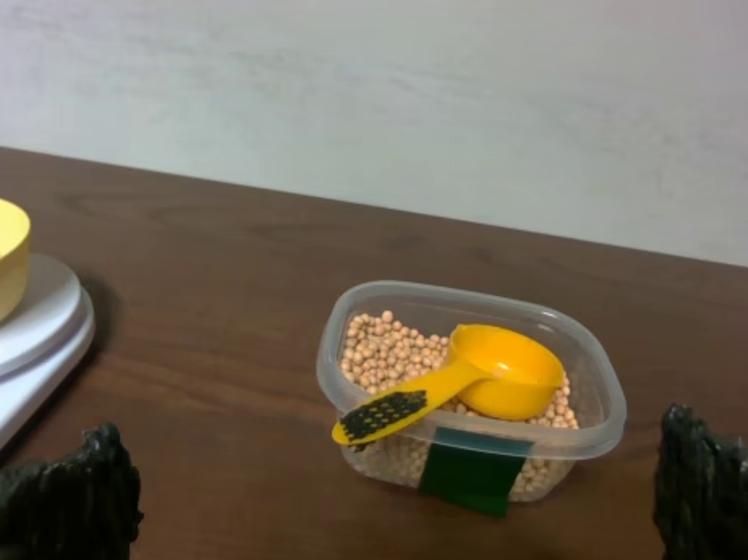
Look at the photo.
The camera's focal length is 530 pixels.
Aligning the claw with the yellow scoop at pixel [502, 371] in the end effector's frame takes 6.4 cm to the right and 8.9 cm down.
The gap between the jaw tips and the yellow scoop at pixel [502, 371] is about 20.3 cm.
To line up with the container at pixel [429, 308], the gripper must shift right.
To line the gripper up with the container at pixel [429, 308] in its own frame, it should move 2.8 cm to the right and 7.8 cm down.
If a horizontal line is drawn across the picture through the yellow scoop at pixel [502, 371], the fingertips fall below it.
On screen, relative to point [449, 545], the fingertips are higher.
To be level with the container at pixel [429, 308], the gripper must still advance 22.6 cm.
